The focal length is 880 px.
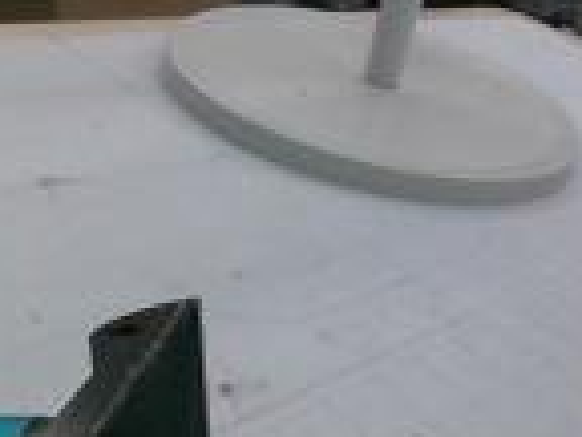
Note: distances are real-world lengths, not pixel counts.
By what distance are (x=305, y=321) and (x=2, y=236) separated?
0.316 ft

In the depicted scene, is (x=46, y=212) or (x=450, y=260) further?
(x=450, y=260)

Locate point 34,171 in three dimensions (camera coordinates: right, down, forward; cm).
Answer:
(-8.8, -1.5, 32.1)

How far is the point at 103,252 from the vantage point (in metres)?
0.28

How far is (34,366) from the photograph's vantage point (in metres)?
0.23

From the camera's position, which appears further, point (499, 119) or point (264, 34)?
point (264, 34)

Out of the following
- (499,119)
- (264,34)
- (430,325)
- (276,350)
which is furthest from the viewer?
(264,34)

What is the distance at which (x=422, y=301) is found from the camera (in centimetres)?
29.4

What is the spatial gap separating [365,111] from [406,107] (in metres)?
0.03

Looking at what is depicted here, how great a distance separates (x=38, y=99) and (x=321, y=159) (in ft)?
0.39

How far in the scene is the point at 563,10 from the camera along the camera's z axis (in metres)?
3.56

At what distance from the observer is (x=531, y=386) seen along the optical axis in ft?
0.86

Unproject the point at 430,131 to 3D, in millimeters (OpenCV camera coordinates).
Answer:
(64, -39, 402)

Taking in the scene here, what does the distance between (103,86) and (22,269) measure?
15.1cm

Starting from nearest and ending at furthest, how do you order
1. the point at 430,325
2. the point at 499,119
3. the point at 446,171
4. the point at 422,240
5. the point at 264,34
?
the point at 430,325
the point at 422,240
the point at 446,171
the point at 499,119
the point at 264,34

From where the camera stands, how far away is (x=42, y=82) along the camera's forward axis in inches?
15.44

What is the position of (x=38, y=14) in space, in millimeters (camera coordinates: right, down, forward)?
(-479, -387, 1815)

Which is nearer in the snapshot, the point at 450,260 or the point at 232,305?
the point at 232,305

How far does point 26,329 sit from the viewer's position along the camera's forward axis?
0.797 feet

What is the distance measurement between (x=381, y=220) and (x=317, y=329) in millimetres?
84

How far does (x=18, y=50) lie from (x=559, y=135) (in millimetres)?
258

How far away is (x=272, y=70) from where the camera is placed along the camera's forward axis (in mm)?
433

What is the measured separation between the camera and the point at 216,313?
0.872 ft
